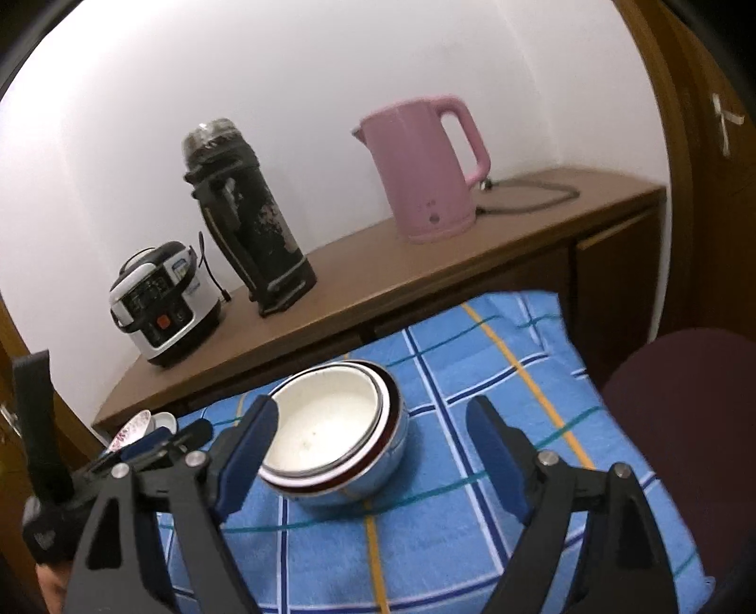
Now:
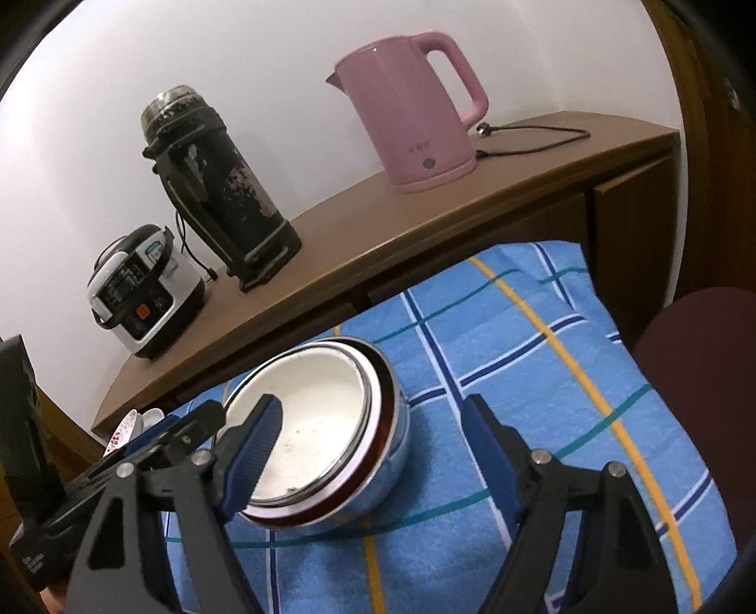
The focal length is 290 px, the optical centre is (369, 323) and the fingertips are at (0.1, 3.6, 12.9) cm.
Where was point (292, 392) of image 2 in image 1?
[314, 399]
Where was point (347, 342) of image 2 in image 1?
[363, 364]
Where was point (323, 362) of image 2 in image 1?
[343, 377]
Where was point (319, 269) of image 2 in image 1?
[333, 305]
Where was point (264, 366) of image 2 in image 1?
[293, 378]
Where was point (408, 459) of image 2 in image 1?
[404, 456]
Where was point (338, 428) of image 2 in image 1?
[352, 427]
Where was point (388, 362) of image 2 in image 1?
[396, 381]
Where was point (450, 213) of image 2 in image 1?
[449, 266]
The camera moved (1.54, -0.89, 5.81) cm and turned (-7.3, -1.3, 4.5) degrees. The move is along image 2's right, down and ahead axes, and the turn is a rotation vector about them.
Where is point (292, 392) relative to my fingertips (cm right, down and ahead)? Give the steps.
Same point in image 1: (314, 399)
Lens distortion: small
Corrected for the turn = (314, 399) rotated by (7.3, 1.3, -4.5) degrees = (327, 364)
Disparity in x = 327 − 292 = 35 px
Pixels from centre = 327 − 369 = -42 px
Depth = (focal length × move right − pixels from centre × move ahead) / disparity = (290 × 1.54 − (-42) × 5.81) / 35 = (446.6 − (-244.02)) / 35 = 690.62 / 35 = 19.7 cm
Right of the camera ≈ -5.5 cm
Down from the camera ≈ 5.0 cm
From the fingertips = (right, down, depth) − fingertips = (-5.5, 5.0, 19.7) − (0.1, 3.6, 12.9) = (-5.6, 1.4, 6.8) cm
Would the fingertips close on that exact spot? no
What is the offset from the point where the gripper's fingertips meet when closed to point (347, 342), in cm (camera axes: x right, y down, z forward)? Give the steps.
Same point in image 1: (363, 364)
Lens distortion: small
Corrected for the turn = (363, 364) rotated by (7.3, 1.3, -4.5) degrees = (371, 327)
Disparity in x = 371 − 347 = 24 px
Pixels from centre = 371 − 369 = 2 px
Depth = (focal length × move right − pixels from centre × move ahead) / disparity = (290 × 1.54 − 2 × 5.81) / 24 = (446.6 − 11.62) / 24 = 434.98 / 24 = 18.1 cm
Right of the camera = (x − centre x) × depth / focal length = (347 − 369) × 18.1 / 290 = -1.4 cm
Down from the camera = (y − centre y) × depth / focal length = (342 − 323) × 18.1 / 290 = 1.2 cm
From the fingertips = (right, down, depth) − fingertips = (-1.4, 1.2, 18.1) − (0.1, 3.6, 12.9) = (-1.5, -2.4, 5.2) cm
Would the fingertips close on that exact spot? no
